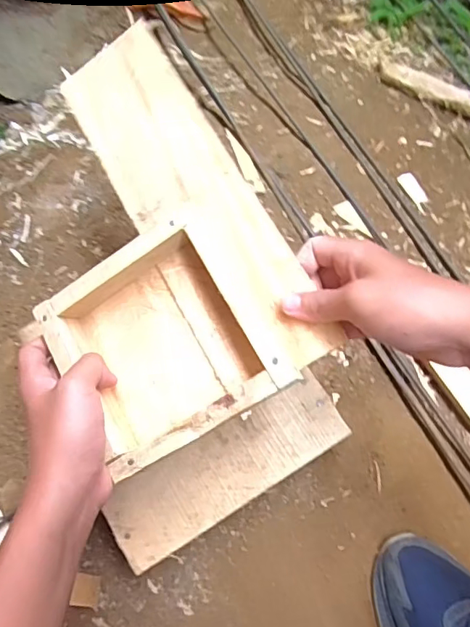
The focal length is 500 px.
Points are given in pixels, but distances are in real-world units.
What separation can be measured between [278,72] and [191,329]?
64.7cm

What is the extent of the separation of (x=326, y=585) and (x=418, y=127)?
67.4cm

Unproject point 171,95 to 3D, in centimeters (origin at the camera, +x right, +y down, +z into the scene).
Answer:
(-5.4, -18.5, 42.4)

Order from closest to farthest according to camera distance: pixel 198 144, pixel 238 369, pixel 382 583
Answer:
pixel 238 369 → pixel 198 144 → pixel 382 583

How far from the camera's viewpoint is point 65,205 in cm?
65.8

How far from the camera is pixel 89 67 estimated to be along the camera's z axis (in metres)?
0.449

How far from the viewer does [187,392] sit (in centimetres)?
38.3

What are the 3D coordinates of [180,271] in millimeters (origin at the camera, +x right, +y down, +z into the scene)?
(-44, -33, 397)

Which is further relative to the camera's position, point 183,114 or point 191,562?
point 191,562

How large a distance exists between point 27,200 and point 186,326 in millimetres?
426

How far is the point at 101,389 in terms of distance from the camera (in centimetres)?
37.9

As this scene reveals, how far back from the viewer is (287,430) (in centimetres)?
46.6

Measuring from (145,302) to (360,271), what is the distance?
6.77 inches

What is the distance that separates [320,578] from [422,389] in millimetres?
241

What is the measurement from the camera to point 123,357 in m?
0.401

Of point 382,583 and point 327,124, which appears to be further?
point 327,124

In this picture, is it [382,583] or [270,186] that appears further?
[270,186]

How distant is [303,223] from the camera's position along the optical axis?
68.4cm

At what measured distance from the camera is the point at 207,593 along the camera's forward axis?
51.5 centimetres

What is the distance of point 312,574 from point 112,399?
283 millimetres

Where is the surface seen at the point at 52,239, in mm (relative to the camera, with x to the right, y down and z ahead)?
(-237, -95, 648)

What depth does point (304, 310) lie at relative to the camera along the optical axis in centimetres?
34.9

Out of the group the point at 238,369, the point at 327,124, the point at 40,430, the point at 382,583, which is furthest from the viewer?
the point at 327,124
